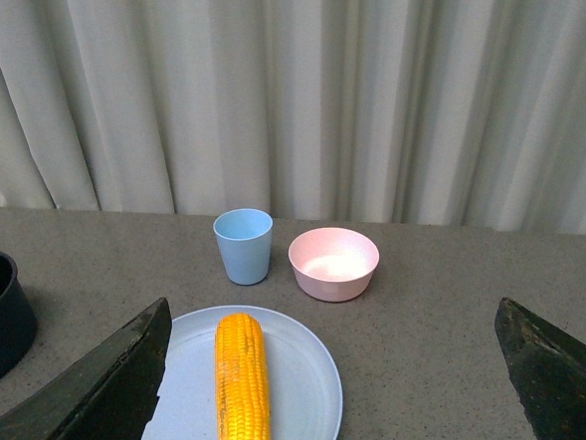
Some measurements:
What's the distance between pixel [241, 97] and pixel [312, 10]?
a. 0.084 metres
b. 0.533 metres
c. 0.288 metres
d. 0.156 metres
d
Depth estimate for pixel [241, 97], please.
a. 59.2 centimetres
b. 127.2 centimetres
a
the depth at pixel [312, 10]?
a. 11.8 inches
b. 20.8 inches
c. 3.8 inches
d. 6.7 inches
b
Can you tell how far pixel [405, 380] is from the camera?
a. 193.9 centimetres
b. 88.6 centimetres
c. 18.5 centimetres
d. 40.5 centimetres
d
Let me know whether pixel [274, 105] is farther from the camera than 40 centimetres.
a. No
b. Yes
b
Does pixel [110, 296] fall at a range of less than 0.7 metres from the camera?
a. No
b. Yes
b
